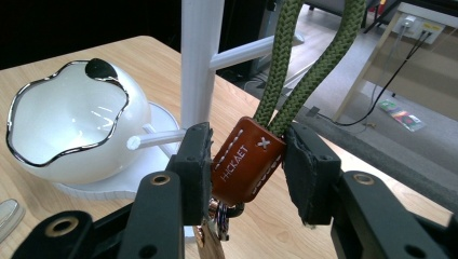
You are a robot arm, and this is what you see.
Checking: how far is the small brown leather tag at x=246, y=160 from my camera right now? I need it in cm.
8.9 centimetres.
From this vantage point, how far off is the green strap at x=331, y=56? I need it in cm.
8.2 centimetres.
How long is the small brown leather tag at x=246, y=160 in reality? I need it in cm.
3.4 centimetres.
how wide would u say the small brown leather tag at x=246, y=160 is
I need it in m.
0.022 metres.
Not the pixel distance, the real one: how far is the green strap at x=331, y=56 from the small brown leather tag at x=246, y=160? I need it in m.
0.048 metres.
